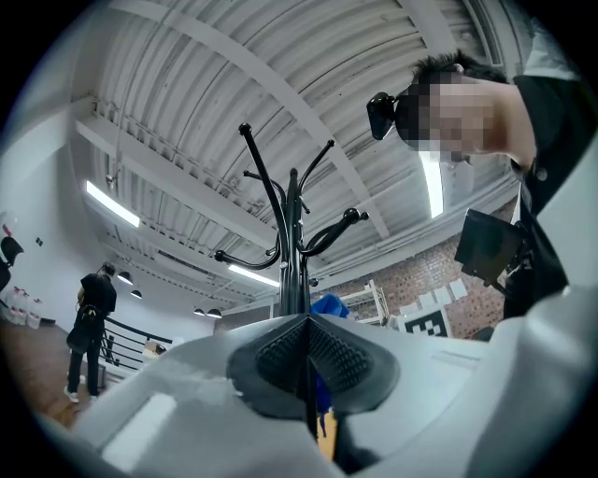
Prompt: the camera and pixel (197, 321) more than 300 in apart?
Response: nope

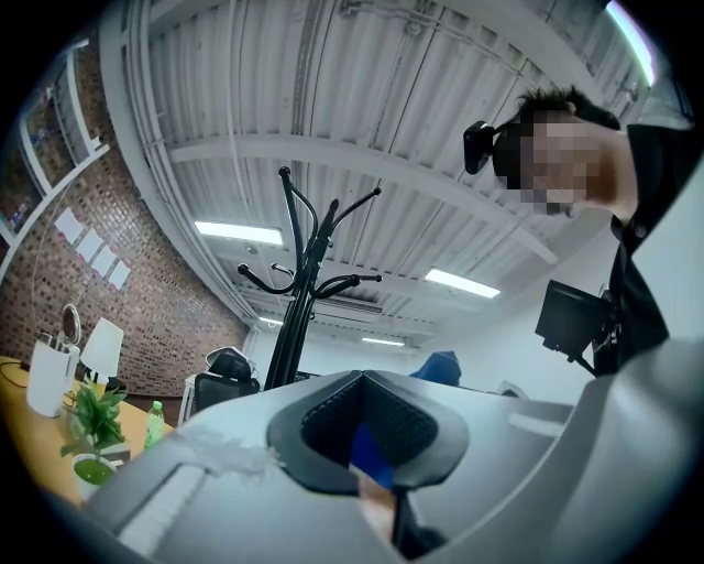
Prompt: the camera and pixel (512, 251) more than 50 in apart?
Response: yep

